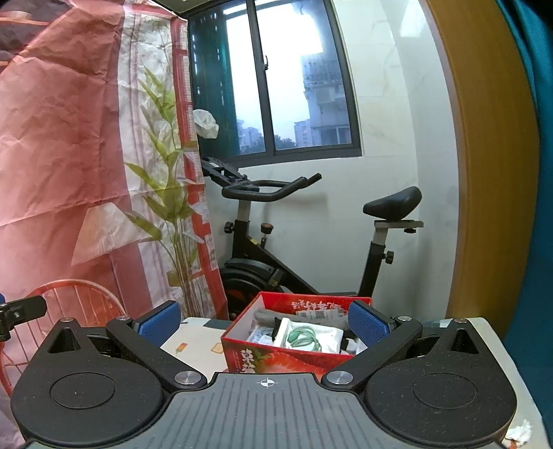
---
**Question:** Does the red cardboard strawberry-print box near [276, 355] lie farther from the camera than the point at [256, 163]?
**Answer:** no

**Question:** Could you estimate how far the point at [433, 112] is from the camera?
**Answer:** Close to 71 cm.

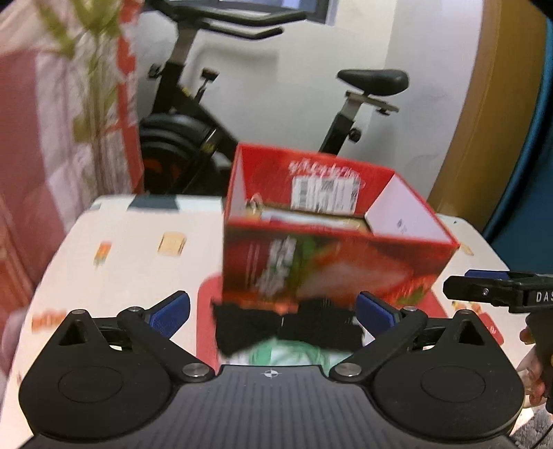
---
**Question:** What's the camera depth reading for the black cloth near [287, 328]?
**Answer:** Somewhere near 27 cm.

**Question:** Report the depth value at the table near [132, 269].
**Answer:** About 33 cm from the camera.

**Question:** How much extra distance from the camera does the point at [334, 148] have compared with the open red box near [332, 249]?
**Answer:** 58 cm more distance.

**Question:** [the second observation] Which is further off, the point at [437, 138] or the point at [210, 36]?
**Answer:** Farther: the point at [210, 36]

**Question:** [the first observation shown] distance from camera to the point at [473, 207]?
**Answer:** 53 cm.

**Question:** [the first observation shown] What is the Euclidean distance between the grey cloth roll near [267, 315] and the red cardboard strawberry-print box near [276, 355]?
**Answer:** Looks like 18 cm.

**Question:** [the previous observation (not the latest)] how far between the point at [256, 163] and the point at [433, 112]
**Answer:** About 99 cm.

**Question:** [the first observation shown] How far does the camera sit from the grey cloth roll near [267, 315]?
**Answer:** Approximately 65 cm.

